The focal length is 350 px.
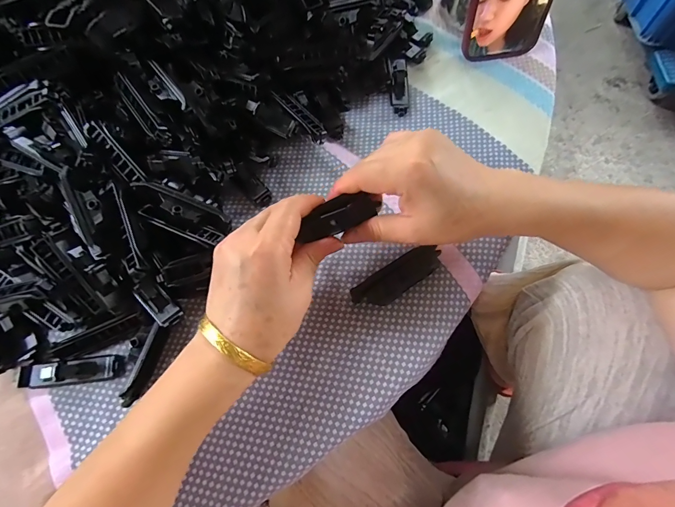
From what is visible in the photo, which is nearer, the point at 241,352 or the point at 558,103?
the point at 241,352

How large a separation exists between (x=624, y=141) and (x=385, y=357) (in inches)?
59.66

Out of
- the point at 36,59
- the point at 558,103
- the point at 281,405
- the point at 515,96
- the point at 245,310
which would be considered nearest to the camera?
the point at 245,310

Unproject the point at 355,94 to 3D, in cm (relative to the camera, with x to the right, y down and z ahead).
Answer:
(1.9, -16.2, 35.3)

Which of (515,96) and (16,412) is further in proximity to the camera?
(515,96)

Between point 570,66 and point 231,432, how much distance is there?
1755mm

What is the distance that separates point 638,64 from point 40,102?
1914 mm

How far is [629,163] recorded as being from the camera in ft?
4.050

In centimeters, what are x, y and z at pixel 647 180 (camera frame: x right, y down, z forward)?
(108.7, -25.6, 121.3)

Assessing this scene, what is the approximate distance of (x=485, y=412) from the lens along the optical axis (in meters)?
0.678

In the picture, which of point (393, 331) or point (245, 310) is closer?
point (245, 310)

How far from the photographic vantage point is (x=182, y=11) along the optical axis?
0.997 ft

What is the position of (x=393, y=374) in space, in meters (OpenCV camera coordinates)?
(0.042, 0.091, 0.259)

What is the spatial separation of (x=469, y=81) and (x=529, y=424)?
14.58 inches

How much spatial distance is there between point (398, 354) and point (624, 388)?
200 mm

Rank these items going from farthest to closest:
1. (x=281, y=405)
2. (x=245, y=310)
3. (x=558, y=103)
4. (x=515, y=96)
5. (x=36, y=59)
(x=558, y=103), (x=515, y=96), (x=36, y=59), (x=281, y=405), (x=245, y=310)

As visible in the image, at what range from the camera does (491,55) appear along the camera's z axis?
36.3 centimetres

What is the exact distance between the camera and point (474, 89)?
1.157ft

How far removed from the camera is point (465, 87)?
0.355 metres

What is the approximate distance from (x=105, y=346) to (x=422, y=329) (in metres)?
0.252

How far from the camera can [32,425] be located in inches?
10.11

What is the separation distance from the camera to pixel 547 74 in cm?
35.5

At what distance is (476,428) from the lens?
684 millimetres
